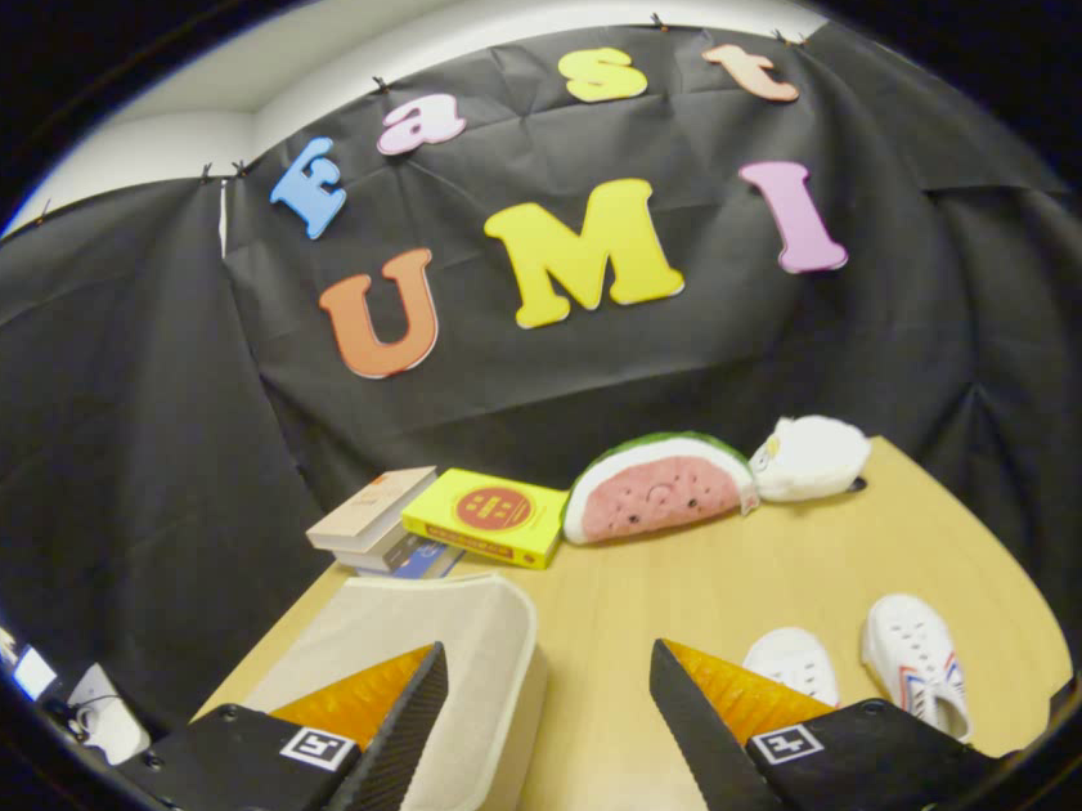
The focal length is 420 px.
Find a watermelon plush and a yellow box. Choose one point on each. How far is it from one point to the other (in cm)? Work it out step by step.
Watermelon plush: at (669, 478), depth ≈ 59.9 cm
Yellow box: at (486, 514), depth ≈ 67.8 cm
Offset across the image ≈ 29.1 cm
Depth offset = 67.8 − 59.9 = 7.9 cm
Straight-line distance = √(offset across the image² + depth offset²) = √(29.1² + 7.9²) = 30.2 cm
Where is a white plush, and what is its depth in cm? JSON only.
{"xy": [807, 462], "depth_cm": 53.7}
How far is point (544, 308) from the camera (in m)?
0.84
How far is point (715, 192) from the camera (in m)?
0.65
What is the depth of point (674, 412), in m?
0.87
